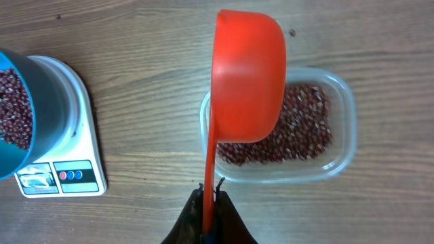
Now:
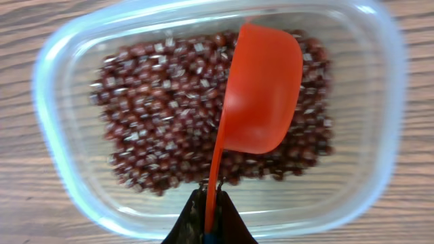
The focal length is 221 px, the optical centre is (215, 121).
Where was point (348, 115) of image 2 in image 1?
[344, 130]
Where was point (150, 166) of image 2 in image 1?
[234, 151]
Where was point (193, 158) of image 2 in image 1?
[256, 148]
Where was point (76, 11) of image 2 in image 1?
[195, 73]
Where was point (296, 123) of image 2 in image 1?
[312, 130]
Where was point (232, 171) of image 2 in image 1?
[278, 155]
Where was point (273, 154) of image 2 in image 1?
[300, 146]
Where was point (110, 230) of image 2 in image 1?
hidden
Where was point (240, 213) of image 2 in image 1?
[278, 193]
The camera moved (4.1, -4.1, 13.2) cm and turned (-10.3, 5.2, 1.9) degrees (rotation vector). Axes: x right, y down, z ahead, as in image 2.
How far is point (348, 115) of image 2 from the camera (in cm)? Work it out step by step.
Match in image 1: (344, 130)
Lens distortion: small
Corrected for the turn = (344, 130) rotated by (10.3, -5.2, -1.9) degrees = (319, 87)
Parallax in x = 319 - 348 = -29 px
Pixels from centre = 319 - 215 = 104 px
Depth = (focal length × move right - pixels from centre × move ahead) / parallax = (221 × 4.1 - 104 × 13.2) / (-29) = (906.1 - 1372.8) / (-29) = -466.7 / (-29) = 16.1 cm
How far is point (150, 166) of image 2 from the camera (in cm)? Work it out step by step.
Match in image 1: (234, 151)
Lens distortion: small
Corrected for the turn = (234, 151) rotated by (10.3, -5.2, -1.9) degrees = (214, 111)
Parallax in x = 214 - 150 = 64 px
Pixels from centre = 214 - 215 = -1 px
Depth = (focal length × move right - pixels from centre × move ahead) / parallax = (221 × 4.1 - (-1) × 13.2) / 64 = (906.1 - (-13.2)) / 64 = 919.3 / 64 = 14.4 cm
